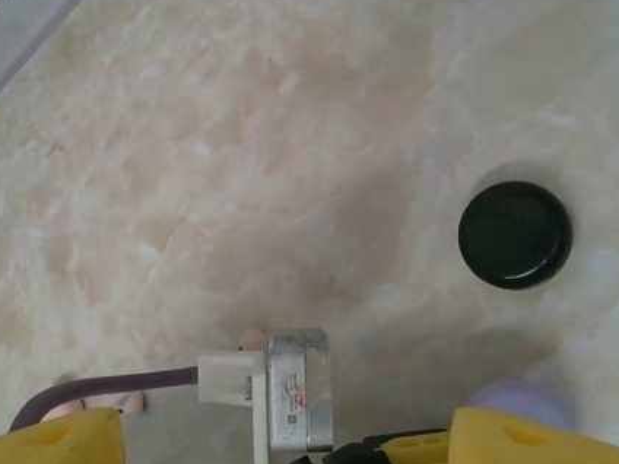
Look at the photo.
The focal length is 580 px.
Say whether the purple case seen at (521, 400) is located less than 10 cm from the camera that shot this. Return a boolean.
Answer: false
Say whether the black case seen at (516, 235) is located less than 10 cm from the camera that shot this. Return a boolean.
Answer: false
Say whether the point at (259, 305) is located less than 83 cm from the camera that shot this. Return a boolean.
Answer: true
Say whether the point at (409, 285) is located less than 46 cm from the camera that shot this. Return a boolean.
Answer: true
